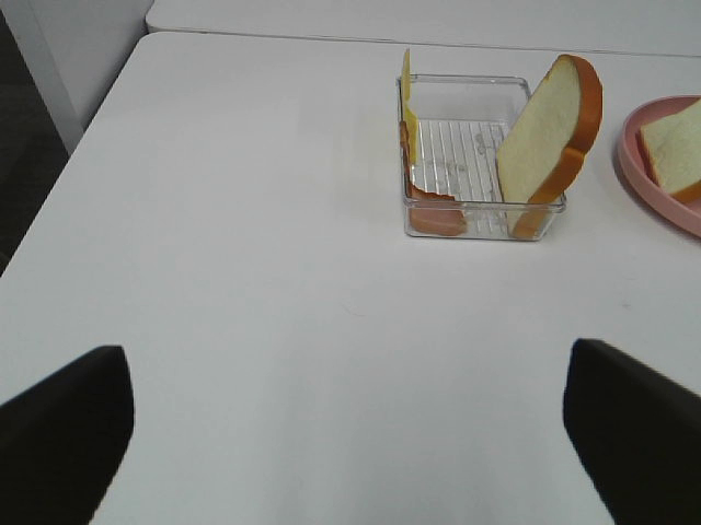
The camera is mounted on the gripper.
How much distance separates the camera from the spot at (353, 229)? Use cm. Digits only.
48.0
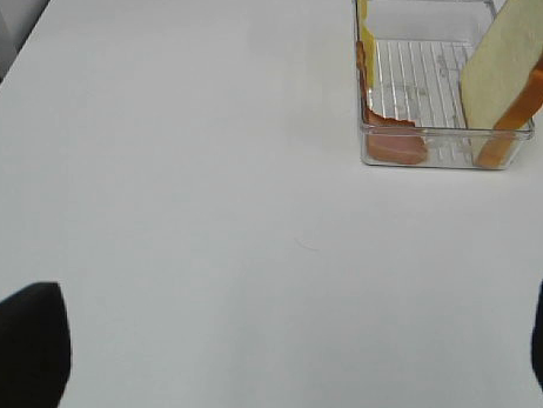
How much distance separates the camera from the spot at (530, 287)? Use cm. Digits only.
40.2
